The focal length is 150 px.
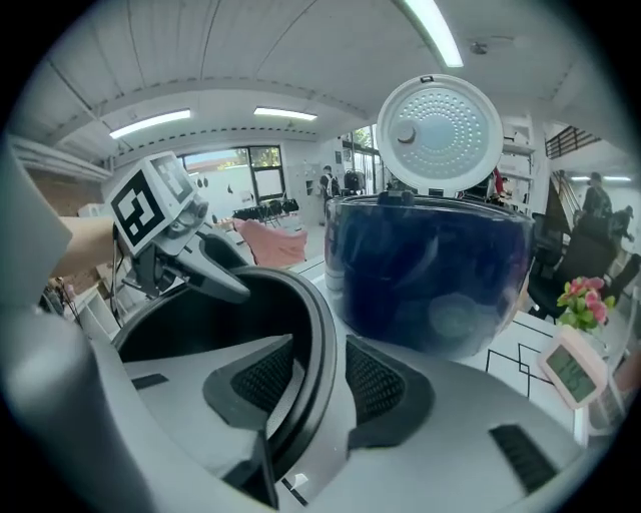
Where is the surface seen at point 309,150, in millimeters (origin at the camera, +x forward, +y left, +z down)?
(3773, 307, -3160)

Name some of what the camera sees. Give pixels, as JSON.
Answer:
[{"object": "small display", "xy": [573, 372]}]

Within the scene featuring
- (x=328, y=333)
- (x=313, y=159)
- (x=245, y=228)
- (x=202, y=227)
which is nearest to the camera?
(x=328, y=333)

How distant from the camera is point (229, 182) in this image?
320.1 cm

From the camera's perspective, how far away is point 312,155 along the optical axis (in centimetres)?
385.8

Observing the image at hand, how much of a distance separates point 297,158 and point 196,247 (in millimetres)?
4545

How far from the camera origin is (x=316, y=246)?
2.898 meters

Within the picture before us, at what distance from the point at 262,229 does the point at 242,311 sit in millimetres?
1312

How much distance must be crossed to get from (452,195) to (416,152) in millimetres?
120

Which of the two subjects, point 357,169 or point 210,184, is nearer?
point 210,184

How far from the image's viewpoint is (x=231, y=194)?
3316 millimetres

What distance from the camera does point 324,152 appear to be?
3987mm

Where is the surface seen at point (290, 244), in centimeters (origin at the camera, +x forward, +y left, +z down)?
(160.6, 32.1, -16.9)

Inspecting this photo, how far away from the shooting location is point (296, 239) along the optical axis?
1.643 meters

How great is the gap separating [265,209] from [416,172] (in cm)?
299.0

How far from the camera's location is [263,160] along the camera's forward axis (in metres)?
3.481

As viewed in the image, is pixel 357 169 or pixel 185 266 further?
pixel 357 169

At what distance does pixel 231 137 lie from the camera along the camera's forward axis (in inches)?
106.23
